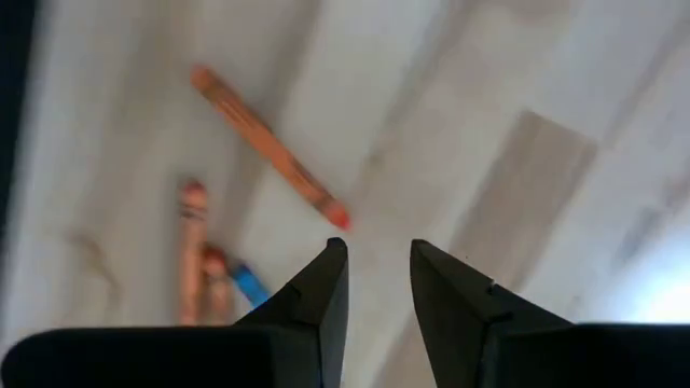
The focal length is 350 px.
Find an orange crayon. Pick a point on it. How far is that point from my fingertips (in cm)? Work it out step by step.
Where the fingertips would meet: pixel (385, 253), depth: about 10.9 cm
Orange crayon: pixel (252, 129), depth: about 14.0 cm
Forward = object depth - fingertip depth = 14.0 - 10.9 = 3.1 cm
Right of the fingertips: about -5.0 cm
Down from the fingertips: about -4.4 cm
Distance = sqrt(forward^2 + right^2 + down^2) = sqrt(3.1^2 + (-5.0)^2 + (-4.4)^2) = 7.3 cm
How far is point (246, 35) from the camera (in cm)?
13.3
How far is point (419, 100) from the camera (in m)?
0.141
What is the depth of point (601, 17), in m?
0.132
